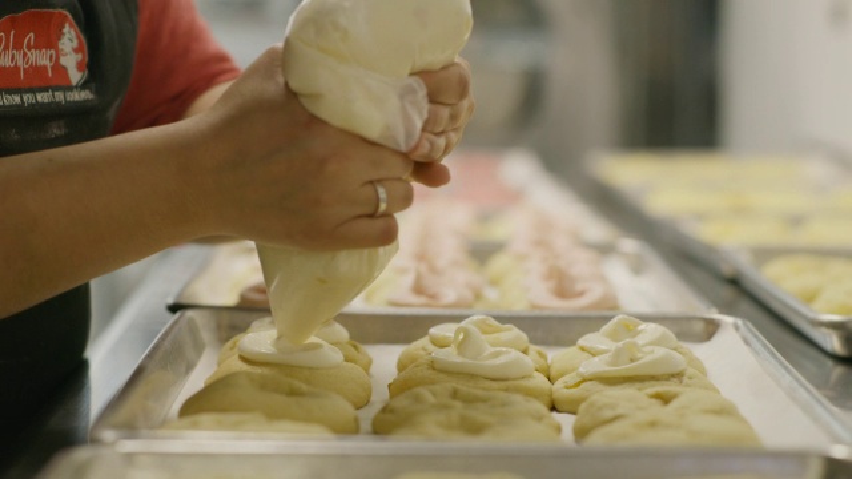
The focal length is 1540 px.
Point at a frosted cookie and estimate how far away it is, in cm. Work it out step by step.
Position in the image: (466, 415)
Edges: (380, 411), (558, 422)
Size in pixels = √((558 − 380)² + (422 − 411)²) = 178 px
True size ≈ 7.9 cm
Depth = focal length × true size / size in pixels = 1540 × 7.9 / 178 = 68.3 cm
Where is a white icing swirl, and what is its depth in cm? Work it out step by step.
Position in the image: (633, 362)
Edges: (579, 367), (684, 359)
Size in pixels = √((684 − 579)² + (367 − 359)²) = 105 px
True size ≈ 5.0 cm
Depth = focal length × true size / size in pixels = 1540 × 5.0 / 105 = 73.3 cm
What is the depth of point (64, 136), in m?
0.778
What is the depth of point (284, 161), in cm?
64.6
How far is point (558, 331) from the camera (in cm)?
83.1
